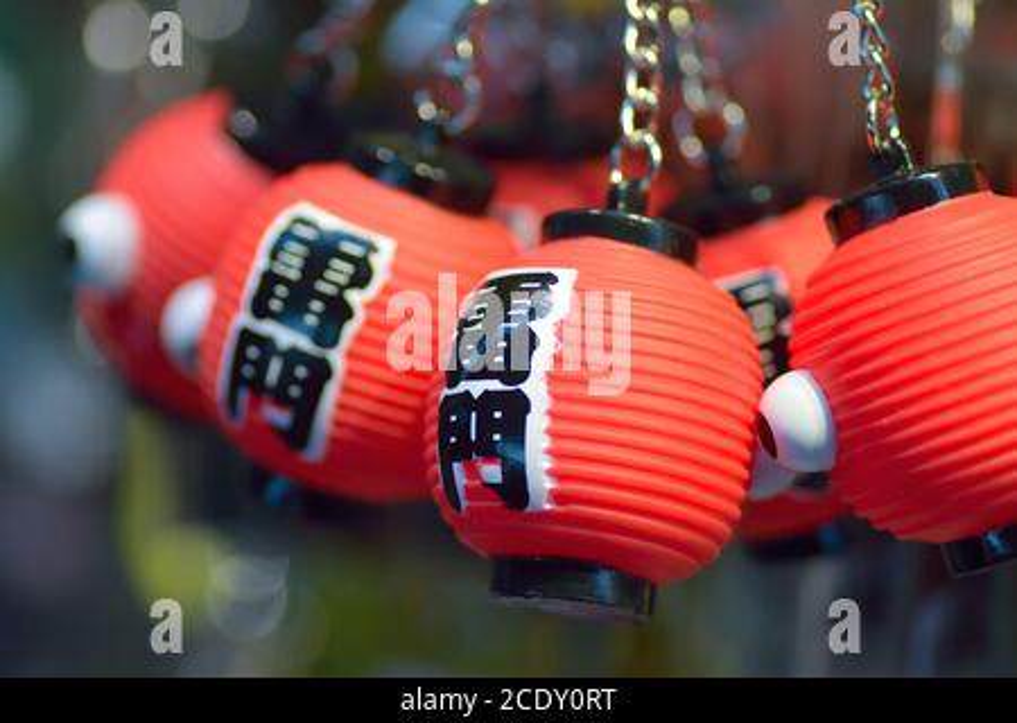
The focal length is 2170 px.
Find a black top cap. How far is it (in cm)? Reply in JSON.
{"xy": [622, 231], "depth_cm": 22.4}
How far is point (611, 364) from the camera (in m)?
0.21
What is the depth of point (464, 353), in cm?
22.0
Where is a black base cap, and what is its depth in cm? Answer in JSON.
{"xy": [572, 588], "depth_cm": 21.7}
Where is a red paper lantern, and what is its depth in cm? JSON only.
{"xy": [586, 446], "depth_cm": 21.2}
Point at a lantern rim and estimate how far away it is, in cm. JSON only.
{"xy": [902, 197], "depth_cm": 21.7}
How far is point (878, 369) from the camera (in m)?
0.21
